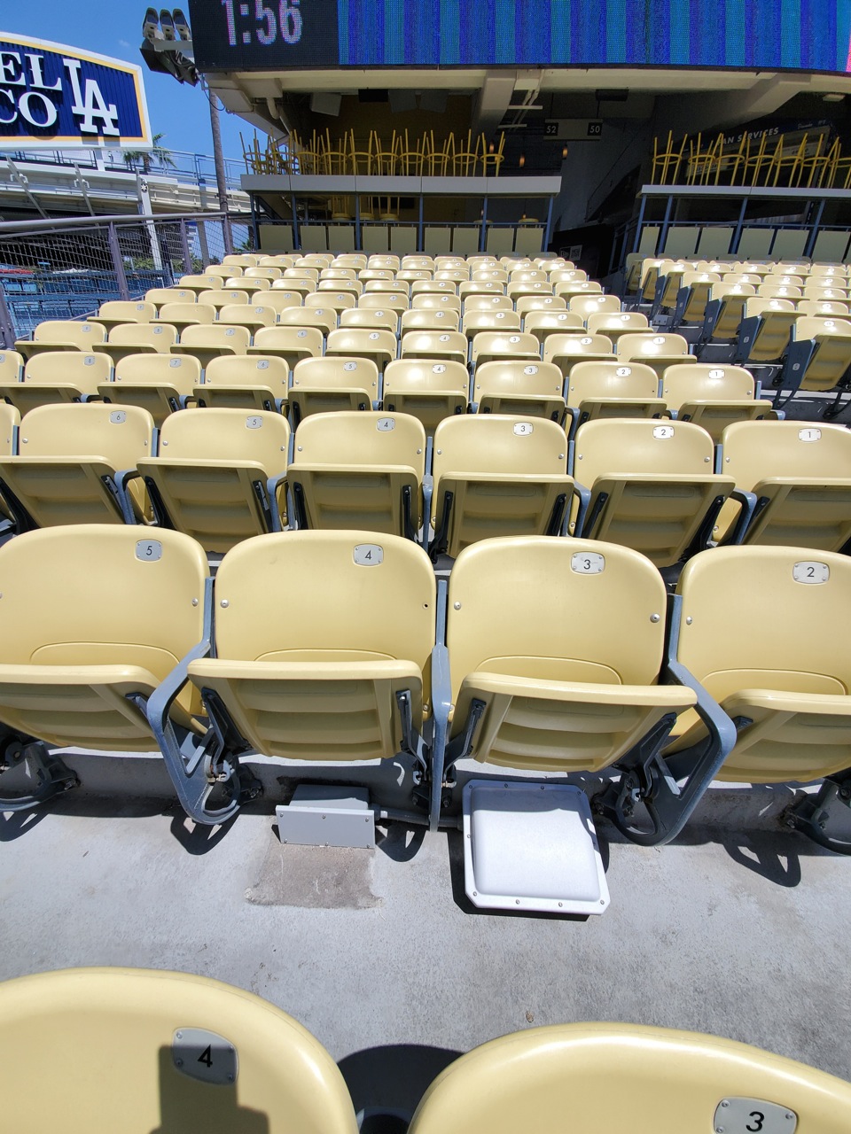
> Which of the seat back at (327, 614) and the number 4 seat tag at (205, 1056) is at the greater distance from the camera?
the seat back
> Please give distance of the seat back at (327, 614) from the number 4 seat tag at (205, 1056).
77 cm
